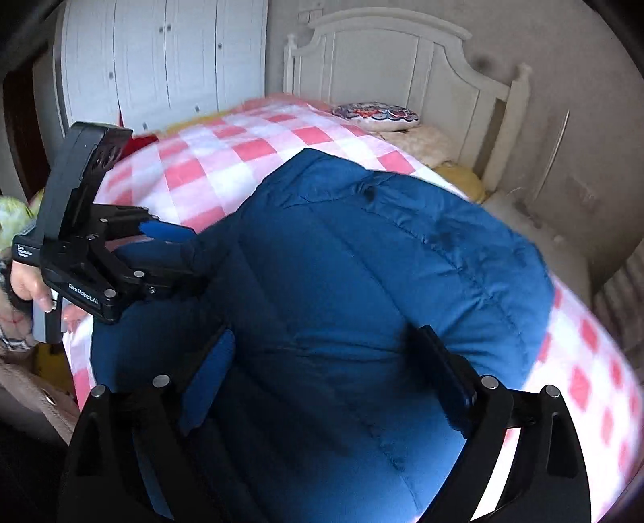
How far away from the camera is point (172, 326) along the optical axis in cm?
11.5

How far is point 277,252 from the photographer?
14.1 cm

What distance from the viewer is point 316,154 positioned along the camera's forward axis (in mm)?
196

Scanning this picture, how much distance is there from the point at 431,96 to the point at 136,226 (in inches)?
44.23

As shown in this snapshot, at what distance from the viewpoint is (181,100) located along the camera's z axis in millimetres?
1323

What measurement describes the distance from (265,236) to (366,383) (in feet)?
0.33

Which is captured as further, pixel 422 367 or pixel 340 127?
pixel 340 127

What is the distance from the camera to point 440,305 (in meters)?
0.12

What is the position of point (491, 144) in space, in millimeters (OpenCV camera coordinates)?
(651, -484, 721)

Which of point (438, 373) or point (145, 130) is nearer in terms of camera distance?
point (438, 373)

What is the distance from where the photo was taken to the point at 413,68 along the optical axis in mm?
776

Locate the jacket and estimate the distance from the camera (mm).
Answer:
(362, 290), 125 mm

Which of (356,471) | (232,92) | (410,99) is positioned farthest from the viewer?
(232,92)

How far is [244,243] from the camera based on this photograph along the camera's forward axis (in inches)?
5.91

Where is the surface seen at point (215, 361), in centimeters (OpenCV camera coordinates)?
(-4.3, 3.7, 8.7)

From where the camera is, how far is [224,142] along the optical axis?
1.150 feet

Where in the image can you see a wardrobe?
[161,64]

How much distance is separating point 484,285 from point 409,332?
5.7 cm

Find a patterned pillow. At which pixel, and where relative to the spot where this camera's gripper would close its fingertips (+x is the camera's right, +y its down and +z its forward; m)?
[378, 115], offset (0.192, -0.583, 0.623)

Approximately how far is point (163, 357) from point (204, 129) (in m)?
0.47

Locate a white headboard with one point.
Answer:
(403,68)
